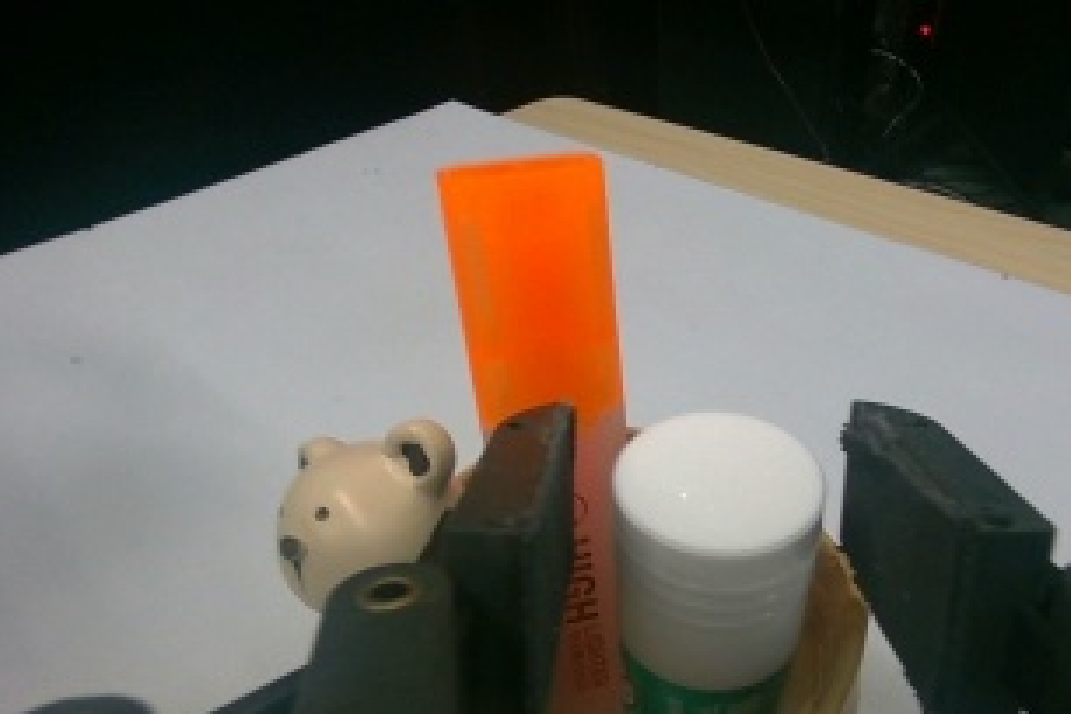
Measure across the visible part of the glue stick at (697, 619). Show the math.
Physical size ≈ 2.2 cm
Opposite edges: (623, 623), (802, 615)
Apparent size = √((802 − 623)² + (623 − 615)²) = 179 px
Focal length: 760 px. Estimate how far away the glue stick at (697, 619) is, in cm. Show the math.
Depth = focal length × physical size / apparent size = 760 × 2.2 / 179 = 9.3 cm
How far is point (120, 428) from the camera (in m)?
0.28
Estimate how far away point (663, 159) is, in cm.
48.6
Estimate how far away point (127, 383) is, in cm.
29.9
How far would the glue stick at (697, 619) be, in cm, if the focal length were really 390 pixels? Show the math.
Depth = focal length × physical size / apparent size = 390 × 2.2 / 179 = 4.8 cm
